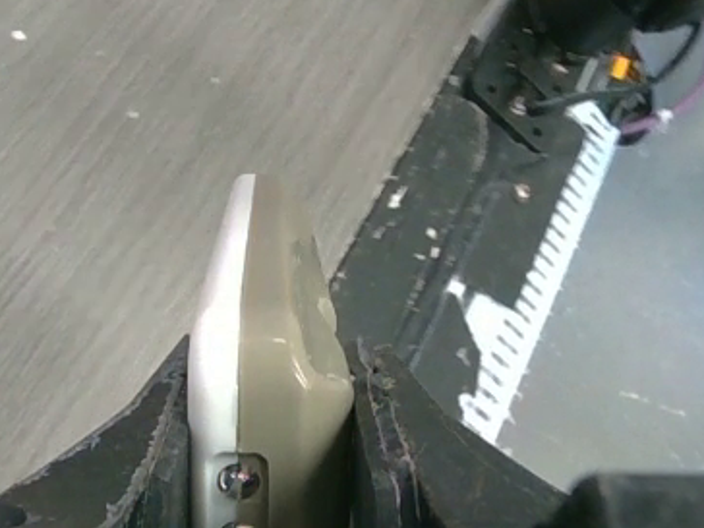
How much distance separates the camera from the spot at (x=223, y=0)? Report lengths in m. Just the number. 0.436
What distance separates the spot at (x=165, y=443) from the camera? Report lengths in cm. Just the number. 9.3
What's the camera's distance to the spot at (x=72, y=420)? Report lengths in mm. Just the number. 352
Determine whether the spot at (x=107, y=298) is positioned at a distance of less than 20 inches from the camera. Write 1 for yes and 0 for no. 1
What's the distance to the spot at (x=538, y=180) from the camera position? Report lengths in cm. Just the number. 52.8
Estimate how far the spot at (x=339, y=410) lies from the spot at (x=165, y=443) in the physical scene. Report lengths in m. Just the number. 0.024
